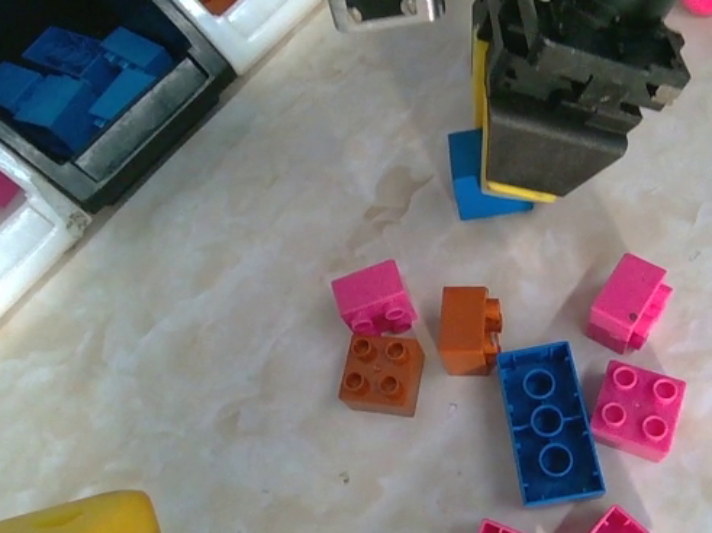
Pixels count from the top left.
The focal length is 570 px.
Query: Looking at this image, is the gripper to the left of the pink brick seen at x=638, y=406? True or false?
Result: true
Query: Does the orange-brown brick seen at x=383, y=367 lie more than 20 centimetres away from the gripper's fingertips in a direct line? True or false?
Result: false
Query: Going by the image alone, is the blue brick seen at x=557, y=465 on the right or the left of the orange-brown brick seen at x=383, y=367?
Result: right
